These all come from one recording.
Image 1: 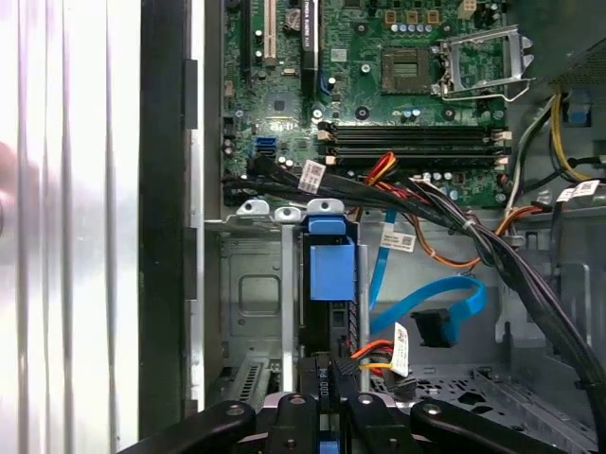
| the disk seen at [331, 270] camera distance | 18 cm |
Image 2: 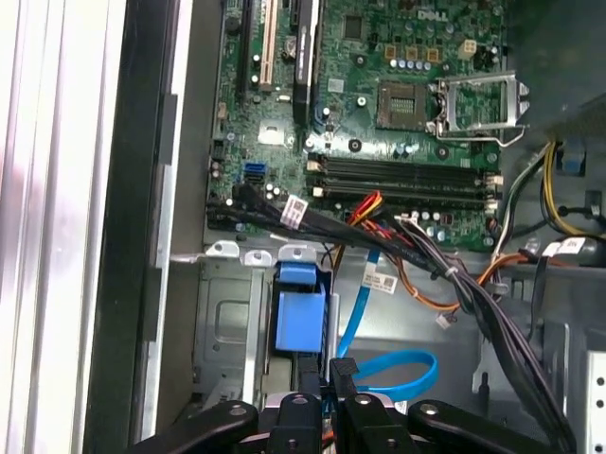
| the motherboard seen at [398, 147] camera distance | 31 cm |
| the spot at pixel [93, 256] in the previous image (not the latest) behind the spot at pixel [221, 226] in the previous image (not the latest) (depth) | 12 cm |
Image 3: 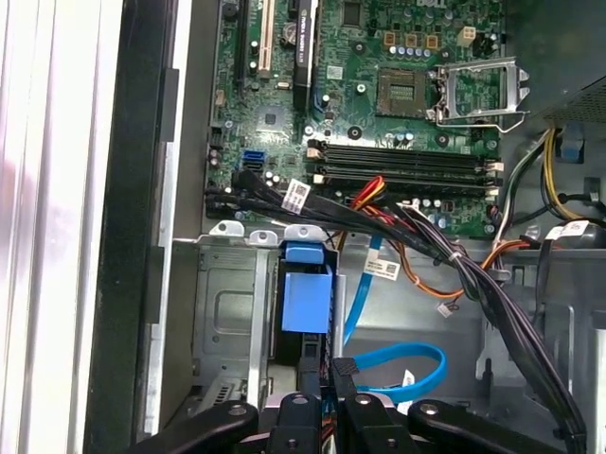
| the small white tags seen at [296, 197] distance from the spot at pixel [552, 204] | 21 cm |
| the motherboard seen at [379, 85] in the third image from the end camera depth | 32 cm |
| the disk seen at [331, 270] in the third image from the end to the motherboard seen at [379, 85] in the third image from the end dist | 21 cm |
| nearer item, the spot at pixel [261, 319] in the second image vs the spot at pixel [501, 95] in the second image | the spot at pixel [261, 319] in the second image |
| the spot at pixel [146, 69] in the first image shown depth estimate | 16 cm |
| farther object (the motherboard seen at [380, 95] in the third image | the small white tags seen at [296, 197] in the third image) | the motherboard |
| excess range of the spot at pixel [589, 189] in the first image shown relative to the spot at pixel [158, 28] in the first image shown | 7 cm |
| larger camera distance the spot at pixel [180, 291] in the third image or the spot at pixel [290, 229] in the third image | the spot at pixel [180, 291] in the third image |
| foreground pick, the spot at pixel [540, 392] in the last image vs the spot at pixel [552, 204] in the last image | the spot at pixel [540, 392] in the last image |
